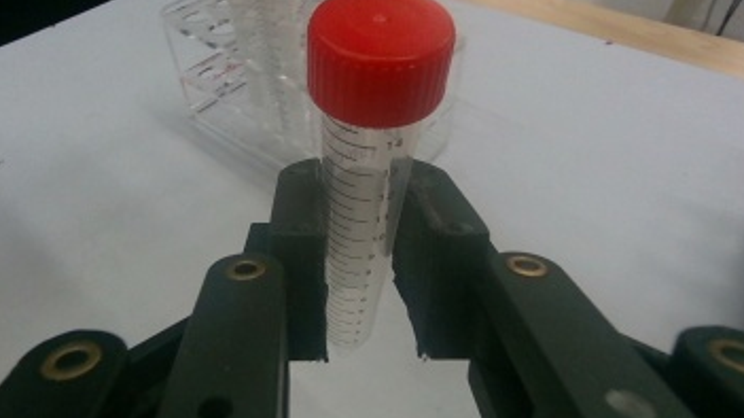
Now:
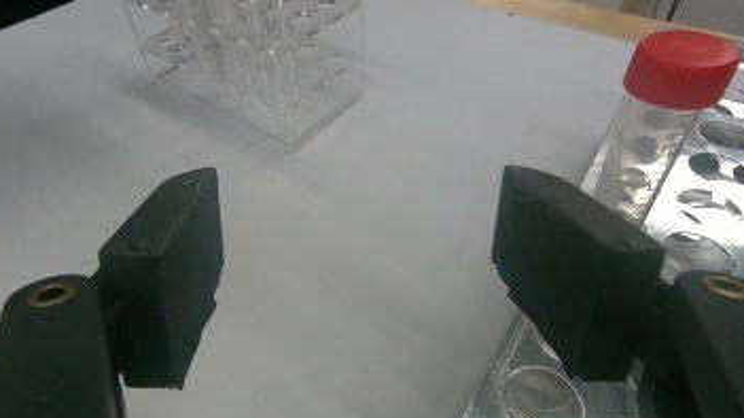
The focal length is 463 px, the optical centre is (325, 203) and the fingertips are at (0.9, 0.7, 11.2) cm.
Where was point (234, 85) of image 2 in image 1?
[296, 134]
